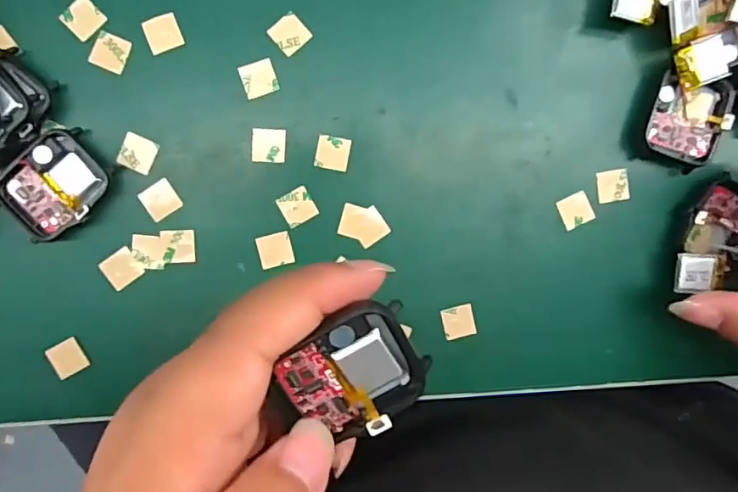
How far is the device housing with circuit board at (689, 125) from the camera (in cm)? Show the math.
Edge pixels: (722, 80), (692, 167)
Physical size ≈ 4.4 cm
Size in pixels = sqrt((722 - 692)^2 + (167 - 80)^2) = 92 px
Focal length ≈ 540 px
Depth = focal length * physical size / size in pixels = 540 * 4.4 / 92 = 25.8 cm
